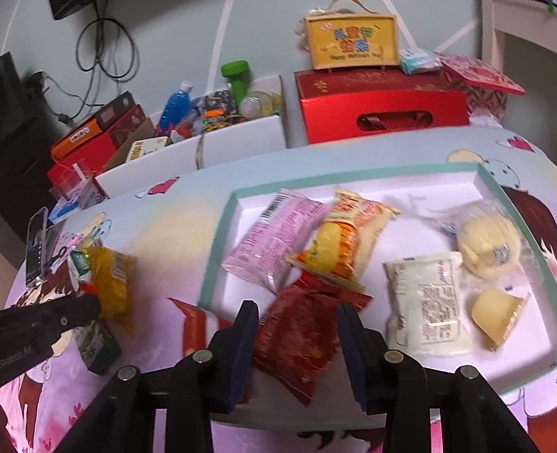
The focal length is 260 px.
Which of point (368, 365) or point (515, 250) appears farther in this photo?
point (515, 250)

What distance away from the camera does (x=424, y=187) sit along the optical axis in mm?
255

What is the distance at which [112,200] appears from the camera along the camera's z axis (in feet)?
1.386

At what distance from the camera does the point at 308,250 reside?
0.194 m

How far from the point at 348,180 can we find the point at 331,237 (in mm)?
103

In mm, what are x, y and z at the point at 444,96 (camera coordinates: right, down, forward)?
(304, -249, 367)

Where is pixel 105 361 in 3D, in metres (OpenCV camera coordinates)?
(-0.177, 0.131, 0.191)

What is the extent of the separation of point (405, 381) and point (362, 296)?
98mm

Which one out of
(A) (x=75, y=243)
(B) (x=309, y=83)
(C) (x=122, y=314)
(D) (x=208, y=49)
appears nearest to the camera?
(C) (x=122, y=314)

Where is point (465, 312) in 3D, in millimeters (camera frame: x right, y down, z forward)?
(141, 64, 151)

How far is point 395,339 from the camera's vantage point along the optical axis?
0.504 ft

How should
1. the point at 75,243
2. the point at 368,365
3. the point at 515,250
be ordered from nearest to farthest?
the point at 368,365 → the point at 515,250 → the point at 75,243

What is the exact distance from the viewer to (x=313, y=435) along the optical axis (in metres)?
0.130

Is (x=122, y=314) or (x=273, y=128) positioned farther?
(x=273, y=128)

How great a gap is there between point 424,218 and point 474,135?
22.3 cm

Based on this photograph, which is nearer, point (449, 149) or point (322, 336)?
point (322, 336)

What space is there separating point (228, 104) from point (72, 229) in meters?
0.460

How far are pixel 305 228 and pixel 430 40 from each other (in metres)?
0.693

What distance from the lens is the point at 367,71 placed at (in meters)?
0.484

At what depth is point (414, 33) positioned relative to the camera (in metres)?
0.474

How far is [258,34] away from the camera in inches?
20.57

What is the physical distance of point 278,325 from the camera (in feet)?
0.504

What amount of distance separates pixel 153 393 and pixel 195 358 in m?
0.019
